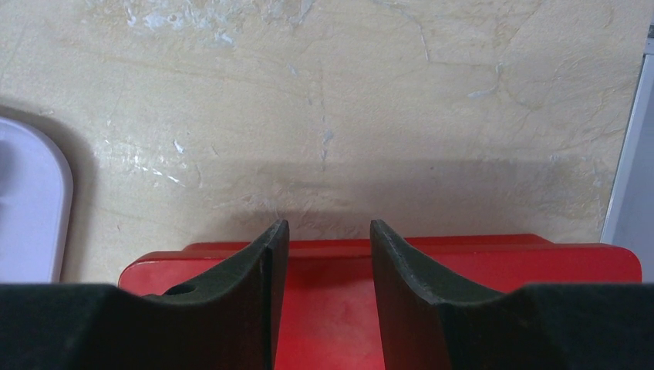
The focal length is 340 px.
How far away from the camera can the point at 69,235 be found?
0.671 feet

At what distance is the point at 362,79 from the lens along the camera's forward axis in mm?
202

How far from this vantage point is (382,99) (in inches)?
8.06

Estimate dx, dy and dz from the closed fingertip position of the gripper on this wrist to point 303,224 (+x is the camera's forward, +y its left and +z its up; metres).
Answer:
(0.065, 0.018, -0.007)

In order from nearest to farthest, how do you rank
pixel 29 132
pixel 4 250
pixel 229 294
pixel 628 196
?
1. pixel 229 294
2. pixel 29 132
3. pixel 4 250
4. pixel 628 196

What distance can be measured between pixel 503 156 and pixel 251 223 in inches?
6.64

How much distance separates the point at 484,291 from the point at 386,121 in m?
0.149

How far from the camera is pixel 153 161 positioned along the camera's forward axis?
20.1 cm

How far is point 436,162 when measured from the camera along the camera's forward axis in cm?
21.5

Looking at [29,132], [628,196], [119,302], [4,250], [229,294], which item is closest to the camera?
[119,302]

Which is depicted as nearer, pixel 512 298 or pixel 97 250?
pixel 512 298

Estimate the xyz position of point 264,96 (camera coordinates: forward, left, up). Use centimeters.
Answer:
(19.9, 4.1, 5.6)

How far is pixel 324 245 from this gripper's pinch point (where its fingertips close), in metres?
0.059

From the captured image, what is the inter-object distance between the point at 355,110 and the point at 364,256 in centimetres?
9.6

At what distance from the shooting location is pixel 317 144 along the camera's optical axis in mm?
206

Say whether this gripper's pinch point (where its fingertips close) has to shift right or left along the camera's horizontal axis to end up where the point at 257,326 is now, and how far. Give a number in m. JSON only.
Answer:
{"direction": "left", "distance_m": 0.018}

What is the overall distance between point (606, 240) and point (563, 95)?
11.6 cm

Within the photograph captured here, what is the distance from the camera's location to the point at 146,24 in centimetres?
18.7

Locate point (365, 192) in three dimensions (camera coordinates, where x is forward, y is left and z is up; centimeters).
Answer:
(21.4, -2.1, -0.1)

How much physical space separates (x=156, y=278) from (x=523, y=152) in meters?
0.223

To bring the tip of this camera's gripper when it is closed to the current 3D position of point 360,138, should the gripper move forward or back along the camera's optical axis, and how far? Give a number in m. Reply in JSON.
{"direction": "forward", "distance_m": 0.058}

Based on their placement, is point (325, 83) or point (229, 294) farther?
point (325, 83)

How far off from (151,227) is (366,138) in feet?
0.476

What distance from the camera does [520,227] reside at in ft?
0.746

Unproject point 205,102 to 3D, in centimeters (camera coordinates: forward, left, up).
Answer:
(19.7, 7.5, 5.2)

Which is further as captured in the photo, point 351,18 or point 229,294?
point 351,18

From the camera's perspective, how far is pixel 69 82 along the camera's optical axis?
0.620 feet
